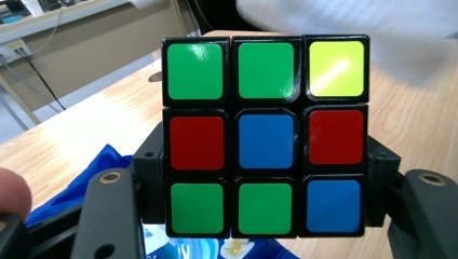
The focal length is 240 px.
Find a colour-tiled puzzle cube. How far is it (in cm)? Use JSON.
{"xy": [265, 134], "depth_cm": 6.7}
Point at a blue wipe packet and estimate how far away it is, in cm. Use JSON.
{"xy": [75, 189], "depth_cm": 21.2}
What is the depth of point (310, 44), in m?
0.065
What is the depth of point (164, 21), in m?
1.753
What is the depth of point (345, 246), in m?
0.158
